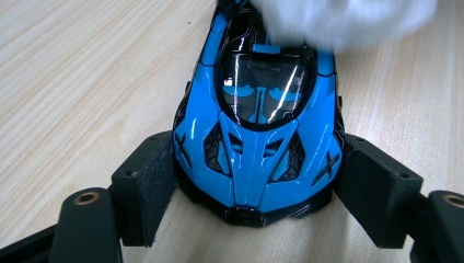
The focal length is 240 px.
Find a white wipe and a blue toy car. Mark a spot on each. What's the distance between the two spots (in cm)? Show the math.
White wipe: at (335, 24), depth ≈ 9.0 cm
Blue toy car: at (258, 134), depth ≈ 8.3 cm
Gap in the image plane ≈ 5.2 cm
Depth gap = 9.0 - 8.3 = 0.7 cm
Distance = √(gap in the image plane² + depth gap²) = √(5.2² + 0.7²) = 5.2 cm
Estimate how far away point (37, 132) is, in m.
0.13
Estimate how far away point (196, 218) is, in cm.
10.1
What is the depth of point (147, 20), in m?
0.17
